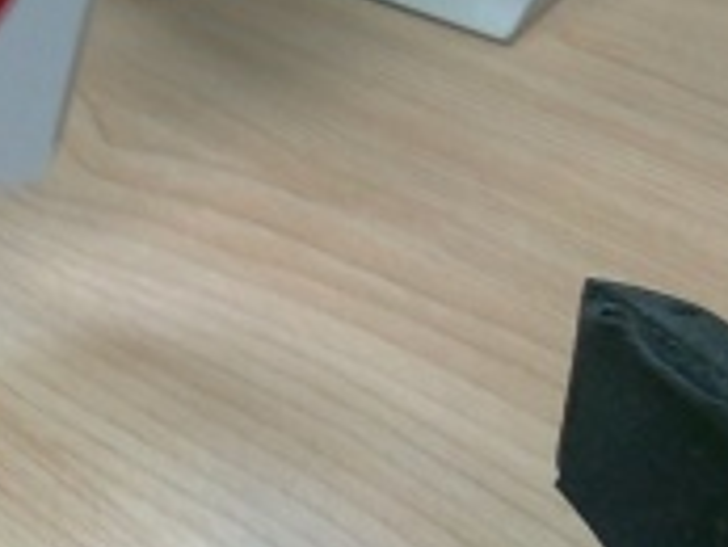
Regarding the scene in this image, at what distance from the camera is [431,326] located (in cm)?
19.5

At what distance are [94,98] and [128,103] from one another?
0.010 meters

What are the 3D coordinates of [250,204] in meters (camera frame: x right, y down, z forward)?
(-0.028, -0.017, 0.218)

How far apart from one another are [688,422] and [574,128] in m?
0.162

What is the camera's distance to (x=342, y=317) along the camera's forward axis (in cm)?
19.6

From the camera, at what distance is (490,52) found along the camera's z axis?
25.9 cm

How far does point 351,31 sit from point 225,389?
12.7 cm

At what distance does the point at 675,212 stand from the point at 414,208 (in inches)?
2.22

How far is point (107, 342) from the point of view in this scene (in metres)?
0.189

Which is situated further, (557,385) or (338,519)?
(557,385)

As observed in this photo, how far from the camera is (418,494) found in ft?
0.555

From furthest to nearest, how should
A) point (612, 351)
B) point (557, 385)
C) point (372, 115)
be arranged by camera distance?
point (372, 115)
point (557, 385)
point (612, 351)

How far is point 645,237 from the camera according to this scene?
8.37 inches

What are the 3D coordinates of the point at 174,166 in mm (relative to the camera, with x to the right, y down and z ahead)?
(-48, -27, 227)

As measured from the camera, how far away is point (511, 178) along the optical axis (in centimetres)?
22.5

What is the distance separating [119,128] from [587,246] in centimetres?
12.0

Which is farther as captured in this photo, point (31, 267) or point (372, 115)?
point (372, 115)

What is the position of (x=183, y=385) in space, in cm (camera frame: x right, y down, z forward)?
(-3.7, 2.3, 18.3)

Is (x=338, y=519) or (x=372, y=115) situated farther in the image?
(x=372, y=115)

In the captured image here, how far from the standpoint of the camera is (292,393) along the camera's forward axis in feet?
0.598

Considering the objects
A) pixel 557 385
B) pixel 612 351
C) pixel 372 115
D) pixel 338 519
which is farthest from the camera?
pixel 372 115

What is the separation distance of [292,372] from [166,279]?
3.8 centimetres

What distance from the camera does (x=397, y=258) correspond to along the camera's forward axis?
207 mm
